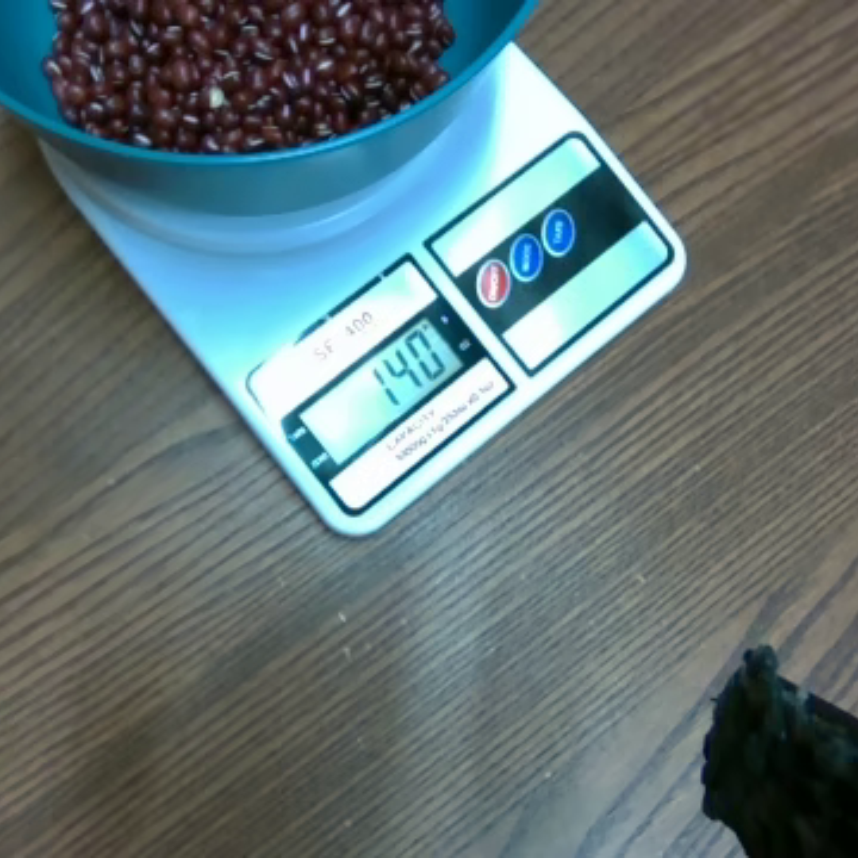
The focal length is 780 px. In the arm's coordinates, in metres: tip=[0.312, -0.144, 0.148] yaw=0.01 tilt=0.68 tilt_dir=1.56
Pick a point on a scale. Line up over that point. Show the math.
Scale: pixel (537, 311)
Going straight down, the gripper lands at: (350, 643)
Error right in the picture ≈ 0.060 m
Error up in the picture ≈ 0.106 m
Picture right, in the arm's axes = (cos(yaw), sin(yaw)) = (cos(0.01), sin(0.01)) = (1.000, 0.010)
Picture up, in the arm's axes = (-sin(yaw), cos(yaw)) = (-0.010, 1.000)
Move = error right × picture right + error up × picture up = 0.060 × (1.000, 0.010) + 0.106 × (-0.010, 1.000) = (0.059, 0.107) m
New position = tip + move = (0.312, -0.144) + (0.059, 0.107) = (0.371, -0.037) m
Length of the move = √(0.059² + 0.107²) = 0.122 m
Lined up to begin with (within 0.02 m)? 0.122 ≥ 0.02, so no
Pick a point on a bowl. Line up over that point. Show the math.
Bowl: pixel (215, 172)
Going straight down, the gripper lands at: (350, 643)
Error right in the picture ≈ -0.032 m
Error up in the picture ≈ 0.106 m
Picture right, in the arm's axes = (cos(yaw), sin(yaw)) = (cos(0.01), sin(0.01)) = (1.000, 0.010)
Picture up, in the arm's axes = (-sin(yaw), cos(yaw)) = (-0.010, 1.000)
Move = error right × picture right + error up × picture up = -0.032 × (1.000, 0.010) + 0.106 × (-0.010, 1.000) = (-0.033, 0.106) m
New position = tip + move = (0.312, -0.144) + (-0.033, 0.106) = (0.279, -0.038) m
Length of the move = √((-0.033)² + 0.106²) = 0.111 m
Lined up to begin with (within 0.02 m)? 0.111 ≥ 0.02, so no
